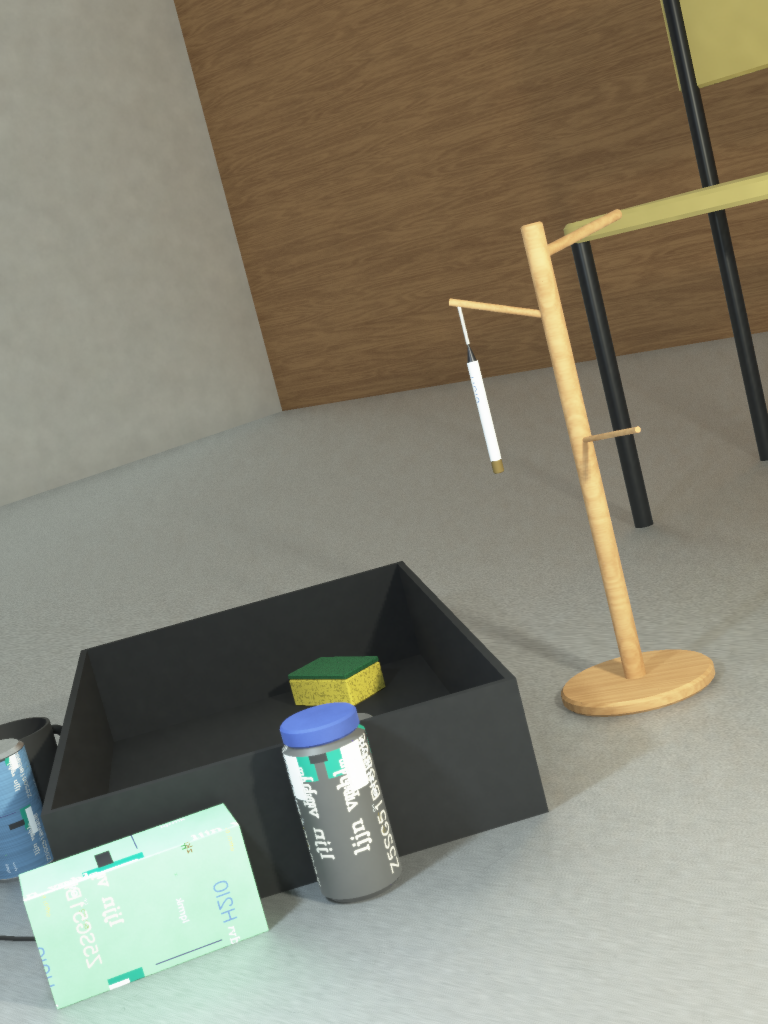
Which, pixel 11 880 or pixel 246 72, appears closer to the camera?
pixel 11 880

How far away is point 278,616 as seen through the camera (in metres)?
1.81

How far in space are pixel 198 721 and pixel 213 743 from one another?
10.9 centimetres

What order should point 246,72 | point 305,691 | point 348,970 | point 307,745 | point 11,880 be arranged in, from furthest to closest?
point 246,72 → point 305,691 → point 11,880 → point 307,745 → point 348,970

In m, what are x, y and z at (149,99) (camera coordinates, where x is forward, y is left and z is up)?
(5.511, 0.862, 1.516)

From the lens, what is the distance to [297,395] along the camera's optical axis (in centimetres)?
579.2

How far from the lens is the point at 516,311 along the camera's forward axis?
1455 mm

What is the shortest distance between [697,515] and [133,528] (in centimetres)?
177.0

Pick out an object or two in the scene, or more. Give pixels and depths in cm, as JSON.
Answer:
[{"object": "jar", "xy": [340, 802], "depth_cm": 115.9}, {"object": "sponge", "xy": [337, 680], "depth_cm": 169.3}]

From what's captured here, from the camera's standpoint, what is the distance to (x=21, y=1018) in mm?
1125

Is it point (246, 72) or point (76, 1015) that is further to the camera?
point (246, 72)

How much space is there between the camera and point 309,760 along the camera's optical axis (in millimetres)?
1155

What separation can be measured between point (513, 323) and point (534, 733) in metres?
3.63

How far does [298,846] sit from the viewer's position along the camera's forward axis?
1231mm

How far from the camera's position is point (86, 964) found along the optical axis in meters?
1.13

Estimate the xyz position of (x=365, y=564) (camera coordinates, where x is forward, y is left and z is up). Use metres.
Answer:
(2.485, 0.031, -0.087)

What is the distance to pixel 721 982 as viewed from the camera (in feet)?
3.04

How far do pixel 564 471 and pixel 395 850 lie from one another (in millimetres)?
1760
